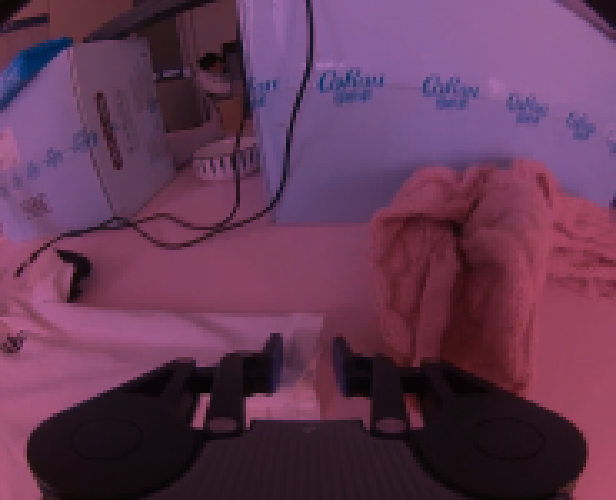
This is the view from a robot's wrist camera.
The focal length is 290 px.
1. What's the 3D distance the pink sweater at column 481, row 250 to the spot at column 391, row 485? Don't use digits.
one hundred seventeen millimetres
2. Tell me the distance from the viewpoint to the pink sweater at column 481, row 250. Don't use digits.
one hundred twenty millimetres
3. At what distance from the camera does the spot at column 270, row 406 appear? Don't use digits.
one hundred thirty millimetres
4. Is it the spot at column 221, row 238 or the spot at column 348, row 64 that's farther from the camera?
the spot at column 221, row 238
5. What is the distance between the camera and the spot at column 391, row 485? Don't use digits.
thirty-eight millimetres
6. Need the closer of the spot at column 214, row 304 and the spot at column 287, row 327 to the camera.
the spot at column 287, row 327
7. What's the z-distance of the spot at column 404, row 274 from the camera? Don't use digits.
one hundred sixty-six millimetres
